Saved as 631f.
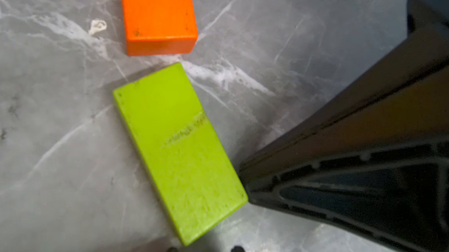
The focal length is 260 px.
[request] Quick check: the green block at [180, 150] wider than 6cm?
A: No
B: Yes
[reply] A
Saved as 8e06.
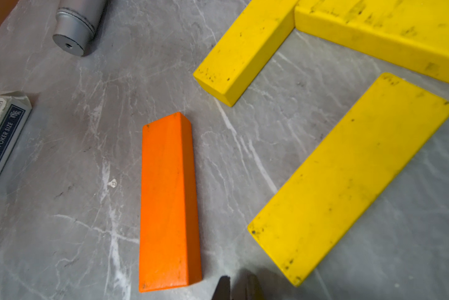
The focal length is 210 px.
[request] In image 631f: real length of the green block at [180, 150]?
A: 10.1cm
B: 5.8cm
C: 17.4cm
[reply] B
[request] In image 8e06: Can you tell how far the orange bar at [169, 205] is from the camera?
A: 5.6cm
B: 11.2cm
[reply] B
